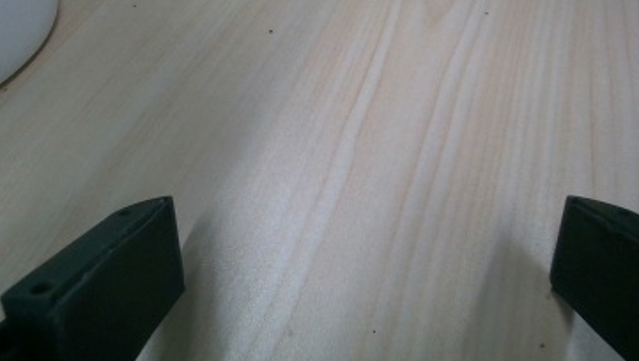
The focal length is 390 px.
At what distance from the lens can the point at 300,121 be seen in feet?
0.396

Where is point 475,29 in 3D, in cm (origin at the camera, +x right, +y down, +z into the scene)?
(5.7, -5.5, 14.0)

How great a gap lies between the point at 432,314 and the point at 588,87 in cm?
9.6

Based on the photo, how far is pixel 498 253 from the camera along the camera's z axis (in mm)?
100

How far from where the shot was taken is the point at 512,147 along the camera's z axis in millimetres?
116

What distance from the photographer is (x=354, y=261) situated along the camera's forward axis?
0.100 metres

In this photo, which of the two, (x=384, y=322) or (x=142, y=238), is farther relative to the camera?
(x=384, y=322)

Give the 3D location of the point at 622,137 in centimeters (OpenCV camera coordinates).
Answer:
(9.5, -1.4, 11.7)

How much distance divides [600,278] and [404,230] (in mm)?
45

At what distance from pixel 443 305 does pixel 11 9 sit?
5.97 inches

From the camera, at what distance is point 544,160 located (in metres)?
0.114

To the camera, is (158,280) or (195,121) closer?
(158,280)

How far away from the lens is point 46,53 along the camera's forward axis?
134 mm

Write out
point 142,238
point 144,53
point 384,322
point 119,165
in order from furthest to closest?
1. point 144,53
2. point 119,165
3. point 384,322
4. point 142,238

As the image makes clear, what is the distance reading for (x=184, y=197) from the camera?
108 millimetres

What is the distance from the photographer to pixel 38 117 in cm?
12.1

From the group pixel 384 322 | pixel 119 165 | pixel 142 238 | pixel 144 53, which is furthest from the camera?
pixel 144 53

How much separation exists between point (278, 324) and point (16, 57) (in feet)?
0.393

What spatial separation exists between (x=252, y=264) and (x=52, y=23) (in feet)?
0.375

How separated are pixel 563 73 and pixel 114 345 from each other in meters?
0.149

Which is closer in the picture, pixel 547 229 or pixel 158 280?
pixel 158 280

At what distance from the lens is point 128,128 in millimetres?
120

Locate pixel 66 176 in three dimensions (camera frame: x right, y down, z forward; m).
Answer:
(-0.073, -0.001, 0.112)
